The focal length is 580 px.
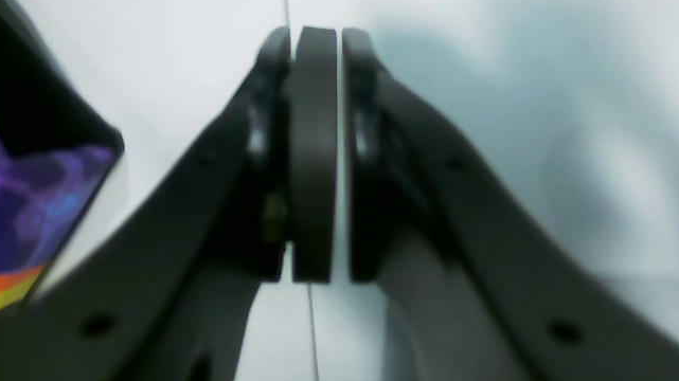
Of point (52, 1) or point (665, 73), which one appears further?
point (52, 1)

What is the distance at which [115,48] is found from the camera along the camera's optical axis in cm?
20.5

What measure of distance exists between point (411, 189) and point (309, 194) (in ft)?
0.05

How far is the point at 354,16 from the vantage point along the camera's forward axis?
0.576 feet

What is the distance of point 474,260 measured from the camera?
0.07m

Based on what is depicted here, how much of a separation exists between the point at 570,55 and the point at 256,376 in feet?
0.46

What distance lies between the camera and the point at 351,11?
0.18 meters

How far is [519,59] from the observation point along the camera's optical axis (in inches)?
6.42

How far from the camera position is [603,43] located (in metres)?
0.16

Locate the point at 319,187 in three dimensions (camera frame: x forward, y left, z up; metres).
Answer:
(0.090, 0.003, 0.001)

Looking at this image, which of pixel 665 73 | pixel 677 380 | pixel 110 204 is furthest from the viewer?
pixel 110 204

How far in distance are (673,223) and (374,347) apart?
0.09 metres

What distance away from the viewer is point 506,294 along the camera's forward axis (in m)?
0.06

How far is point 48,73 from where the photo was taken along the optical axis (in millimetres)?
209

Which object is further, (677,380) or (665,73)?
(665,73)

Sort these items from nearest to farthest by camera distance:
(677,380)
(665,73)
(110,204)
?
(677,380) → (665,73) → (110,204)

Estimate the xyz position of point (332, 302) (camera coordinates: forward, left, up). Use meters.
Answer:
(0.189, 0.002, -0.035)

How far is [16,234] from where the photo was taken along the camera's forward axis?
0.696 ft

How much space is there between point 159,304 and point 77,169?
0.535ft

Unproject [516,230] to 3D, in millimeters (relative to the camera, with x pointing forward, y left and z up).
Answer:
(73, -22, -5)

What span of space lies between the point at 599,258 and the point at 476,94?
0.182 feet

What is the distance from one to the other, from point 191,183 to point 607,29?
0.420ft

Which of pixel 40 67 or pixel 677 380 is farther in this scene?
pixel 40 67
